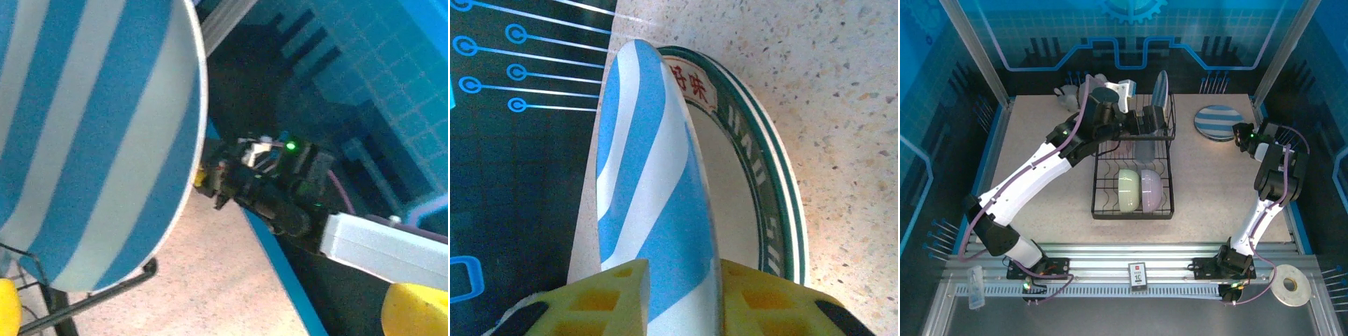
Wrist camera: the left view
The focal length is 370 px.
Prompt: Which has the lower depth value, the blue-and-white striped plate @ 92,112 or the spot at pixel 324,248?
Response: blue-and-white striped plate @ 92,112

Prompt: distance camera the spot at pixel 289,121
Give it in centimeters. Digits only.
Response: 70.9

Prompt: Find which of the spot at pixel 397,54 and the spot at pixel 128,96 lies farther from the camera.
Response: spot at pixel 397,54

Prompt: Is it the spot at pixel 346,243 or the spot at pixel 148,50 that's farther from the camera?
Response: spot at pixel 346,243

Prompt: what is distance of the spot at pixel 101,81 to the camera
Give it in centimeters. Digits only.
Response: 18.6

Prompt: how far away is the spot at pixel 324,248 from the blue-and-white striped plate @ 92,112
Give it in centimeters. Digits only.
Response: 34.0

